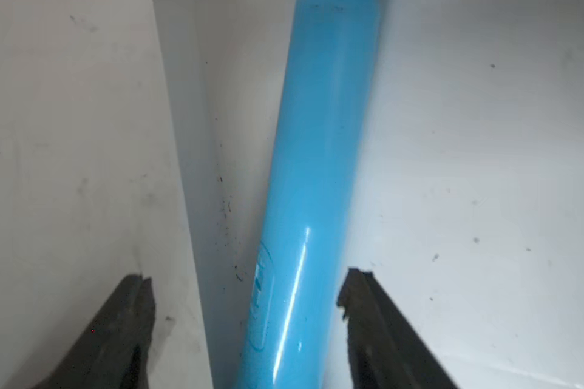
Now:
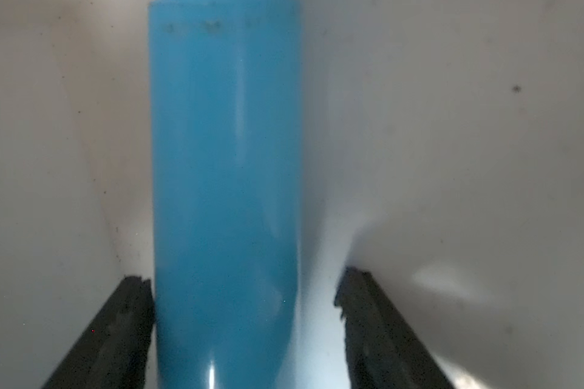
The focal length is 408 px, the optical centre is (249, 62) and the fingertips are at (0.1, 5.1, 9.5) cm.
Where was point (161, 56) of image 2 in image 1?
[301, 24]
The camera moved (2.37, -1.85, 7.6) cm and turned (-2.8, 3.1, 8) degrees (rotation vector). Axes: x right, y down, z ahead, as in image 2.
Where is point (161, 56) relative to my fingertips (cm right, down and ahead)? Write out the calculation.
In image 1: (301, 24)
Lens distortion: small
With the camera's turn undone = (301, 24) rotated by (2.8, -3.1, -8) degrees = (272, -1)
Disparity in x = 272 - 161 = 111 px
Pixels from centre = 272 - 249 = 23 px
Depth = (focal length · move right - pixels from centre · move ahead) / disparity = (408 · 2.37 - 23 · 7.6) / 111 = (966.96 - 174.8) / 111 = 792.16 / 111 = 7.1 cm
Right of the camera = (x - centre x) · depth / focal length = (161 - 249) · 7.1 / 408 = -1.5 cm
Down from the camera = (y - centre y) · depth / focal length = (56 - 62) · 7.1 / 408 = -0.1 cm
From the fingertips = (right, down, depth) - fingertips = (-1.5, -0.1, 7.1) - (0.1, 5.1, 9.5) = (-1.6, -5.2, -2.4) cm
If I closed now, would that point be between the fingertips? no
